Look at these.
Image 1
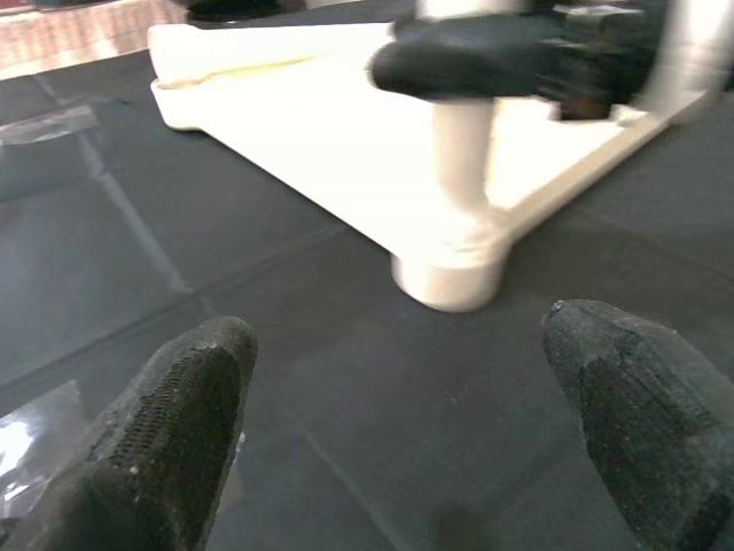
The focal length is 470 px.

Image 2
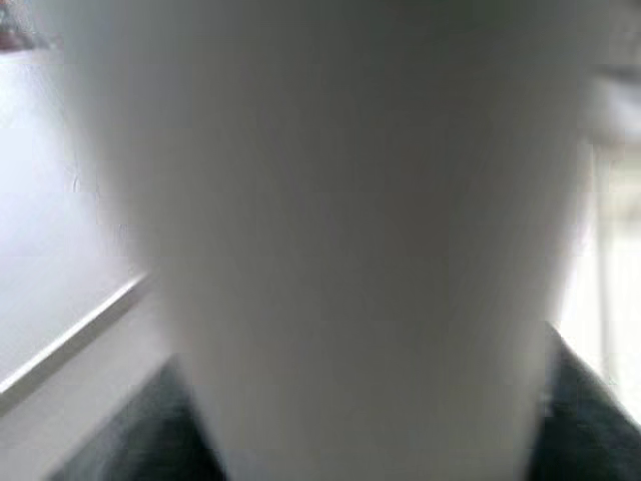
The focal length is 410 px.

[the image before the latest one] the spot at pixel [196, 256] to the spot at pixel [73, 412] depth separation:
9.3 cm
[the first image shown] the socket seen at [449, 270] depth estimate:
23.1 cm
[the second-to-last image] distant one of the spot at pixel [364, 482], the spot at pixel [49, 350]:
the spot at pixel [49, 350]
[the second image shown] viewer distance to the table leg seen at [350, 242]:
5.2 cm
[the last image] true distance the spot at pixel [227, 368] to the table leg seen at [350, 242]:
2.8 cm
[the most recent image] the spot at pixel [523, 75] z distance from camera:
4.1 cm
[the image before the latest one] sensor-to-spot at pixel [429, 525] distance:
16.5 cm
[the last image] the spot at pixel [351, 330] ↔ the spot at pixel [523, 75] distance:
3.7 cm
